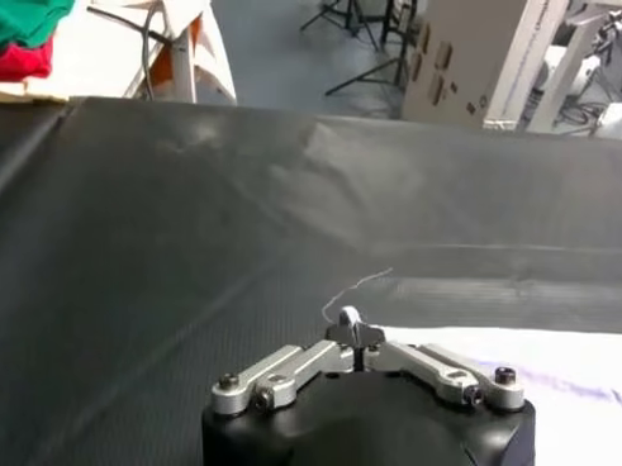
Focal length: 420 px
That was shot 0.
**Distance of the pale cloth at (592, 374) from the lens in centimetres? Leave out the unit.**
22.3

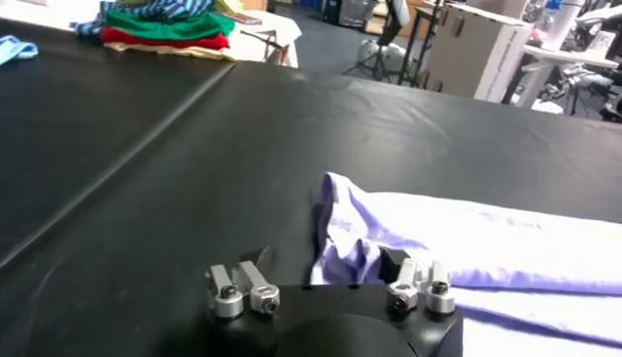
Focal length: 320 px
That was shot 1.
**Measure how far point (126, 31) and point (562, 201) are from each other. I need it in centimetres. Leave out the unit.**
70.2

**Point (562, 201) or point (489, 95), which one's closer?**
point (562, 201)

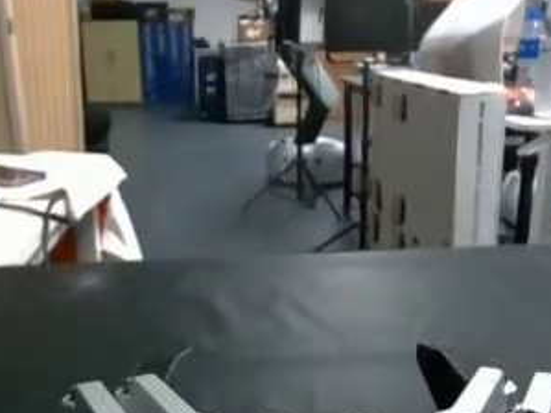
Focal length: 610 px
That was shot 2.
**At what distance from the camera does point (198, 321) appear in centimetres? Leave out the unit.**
51.3

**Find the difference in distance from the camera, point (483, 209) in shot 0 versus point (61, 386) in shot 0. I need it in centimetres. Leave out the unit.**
12.5

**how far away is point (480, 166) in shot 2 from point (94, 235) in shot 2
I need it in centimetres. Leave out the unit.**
85.0

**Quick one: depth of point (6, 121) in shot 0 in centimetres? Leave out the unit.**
35.0

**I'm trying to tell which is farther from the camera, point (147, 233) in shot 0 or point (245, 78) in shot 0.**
point (245, 78) in shot 0

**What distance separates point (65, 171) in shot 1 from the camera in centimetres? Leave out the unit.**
27.5

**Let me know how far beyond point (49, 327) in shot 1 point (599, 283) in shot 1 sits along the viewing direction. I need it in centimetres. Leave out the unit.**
5.7

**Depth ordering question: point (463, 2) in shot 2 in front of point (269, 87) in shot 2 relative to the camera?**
Yep

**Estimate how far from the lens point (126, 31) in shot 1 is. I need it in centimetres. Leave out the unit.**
55.9

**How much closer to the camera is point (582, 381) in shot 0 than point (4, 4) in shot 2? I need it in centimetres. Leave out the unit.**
168.2

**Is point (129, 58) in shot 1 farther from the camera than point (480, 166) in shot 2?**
Nope

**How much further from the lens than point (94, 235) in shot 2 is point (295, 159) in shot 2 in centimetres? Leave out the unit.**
245.6

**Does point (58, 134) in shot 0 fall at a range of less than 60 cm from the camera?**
Yep

